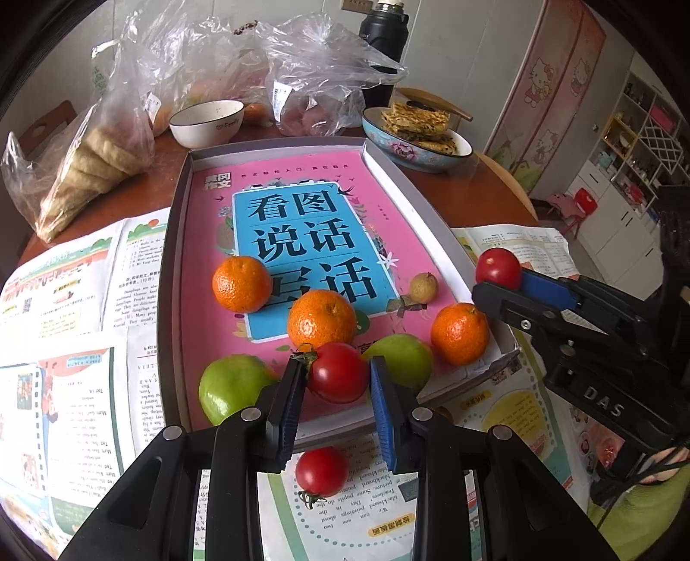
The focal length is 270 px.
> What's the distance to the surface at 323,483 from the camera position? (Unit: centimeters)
~11.2 cm
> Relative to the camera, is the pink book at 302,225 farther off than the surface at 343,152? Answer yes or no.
no
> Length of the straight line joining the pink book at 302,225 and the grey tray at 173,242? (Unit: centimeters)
~11.3 cm
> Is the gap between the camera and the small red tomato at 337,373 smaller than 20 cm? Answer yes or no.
yes
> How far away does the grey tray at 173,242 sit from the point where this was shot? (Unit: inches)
~7.0 in
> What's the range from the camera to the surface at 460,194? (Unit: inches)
~13.4 in
